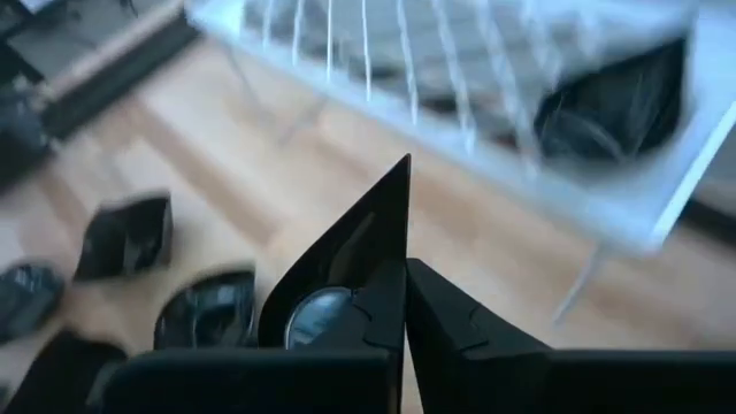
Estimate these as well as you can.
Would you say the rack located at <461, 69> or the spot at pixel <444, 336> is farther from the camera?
The rack located at <461, 69>.
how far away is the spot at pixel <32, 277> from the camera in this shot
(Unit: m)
0.350 m.
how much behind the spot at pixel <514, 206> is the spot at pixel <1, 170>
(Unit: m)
0.149 m.
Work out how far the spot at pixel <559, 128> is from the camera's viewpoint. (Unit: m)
0.162 m.
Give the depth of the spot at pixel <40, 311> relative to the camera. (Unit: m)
0.344 m.
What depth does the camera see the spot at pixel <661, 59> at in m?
0.172 m.
